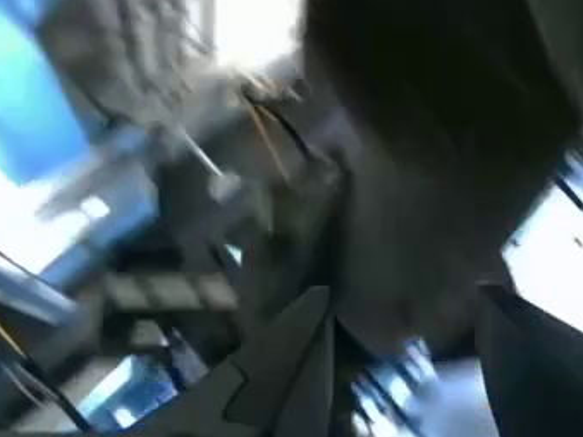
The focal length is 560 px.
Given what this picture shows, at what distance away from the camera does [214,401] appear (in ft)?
0.216

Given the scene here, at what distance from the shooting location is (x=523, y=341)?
0.077 meters

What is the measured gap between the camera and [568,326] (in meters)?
0.079

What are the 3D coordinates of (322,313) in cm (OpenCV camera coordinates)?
(0.5, 1.6, 9.2)

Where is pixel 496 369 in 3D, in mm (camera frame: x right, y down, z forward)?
(34, 25, 89)

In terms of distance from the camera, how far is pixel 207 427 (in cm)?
6.0

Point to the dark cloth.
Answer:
(451, 104)

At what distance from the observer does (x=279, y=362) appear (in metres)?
0.075

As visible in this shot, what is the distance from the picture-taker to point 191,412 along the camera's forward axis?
6.4 cm

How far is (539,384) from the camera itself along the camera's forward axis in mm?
73

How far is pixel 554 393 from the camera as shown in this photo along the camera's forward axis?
0.068 meters
